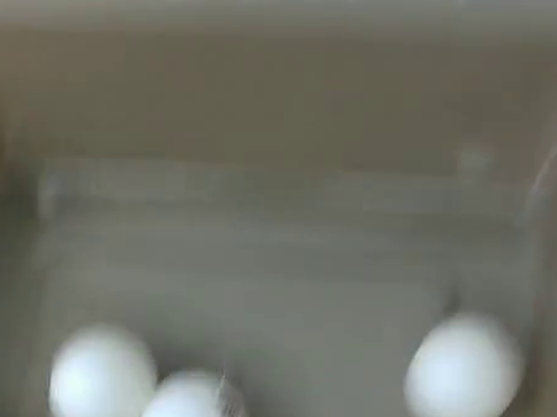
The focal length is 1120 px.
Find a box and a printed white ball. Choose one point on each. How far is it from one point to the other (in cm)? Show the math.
Box: at (259, 178), depth ≈ 48.8 cm
Printed white ball: at (463, 375), depth ≈ 42.6 cm
Gap across the image ≈ 11.8 cm
Depth gap = 48.8 − 42.6 = 6.2 cm
Straight-line distance = √(gap across the image² + depth gap²) = √(11.8² + 6.2²) = 13.3 cm
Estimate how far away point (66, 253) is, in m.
0.50
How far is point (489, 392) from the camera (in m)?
0.43
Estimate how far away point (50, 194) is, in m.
0.50
